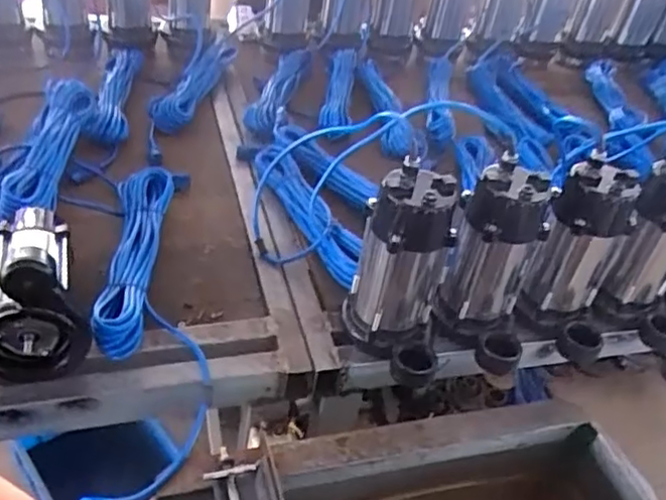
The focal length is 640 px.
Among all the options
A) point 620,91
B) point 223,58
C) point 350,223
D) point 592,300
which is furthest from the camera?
point 620,91

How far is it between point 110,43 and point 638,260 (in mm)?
1022

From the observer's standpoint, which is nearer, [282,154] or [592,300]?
[592,300]

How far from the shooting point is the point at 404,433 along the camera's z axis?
76.0cm

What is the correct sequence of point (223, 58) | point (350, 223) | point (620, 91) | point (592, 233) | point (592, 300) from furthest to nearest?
point (620, 91) → point (223, 58) → point (350, 223) → point (592, 300) → point (592, 233)

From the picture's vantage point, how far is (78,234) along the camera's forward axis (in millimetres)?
929

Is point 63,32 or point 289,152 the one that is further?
point 63,32

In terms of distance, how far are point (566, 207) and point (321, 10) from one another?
85.9 cm

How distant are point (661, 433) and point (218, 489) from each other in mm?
1331

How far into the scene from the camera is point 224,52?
1.260 meters

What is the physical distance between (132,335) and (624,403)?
139.1cm

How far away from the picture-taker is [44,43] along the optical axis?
4.254 feet

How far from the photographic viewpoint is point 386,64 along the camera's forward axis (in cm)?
145.3

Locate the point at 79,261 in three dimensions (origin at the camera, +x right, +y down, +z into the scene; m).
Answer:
(-0.364, 0.017, 0.913)

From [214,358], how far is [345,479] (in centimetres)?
21.6

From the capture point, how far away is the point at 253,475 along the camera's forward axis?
652 millimetres

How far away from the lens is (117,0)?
124.4cm

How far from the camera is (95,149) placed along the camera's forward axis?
1.003 metres

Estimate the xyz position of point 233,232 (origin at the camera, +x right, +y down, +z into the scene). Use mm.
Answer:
(-152, -26, 977)

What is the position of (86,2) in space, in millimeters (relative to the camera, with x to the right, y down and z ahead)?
(-490, -489, 1284)

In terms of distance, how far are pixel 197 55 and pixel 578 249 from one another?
30.95 inches

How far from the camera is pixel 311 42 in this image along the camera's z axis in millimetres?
1492

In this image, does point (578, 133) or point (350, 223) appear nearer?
point (350, 223)
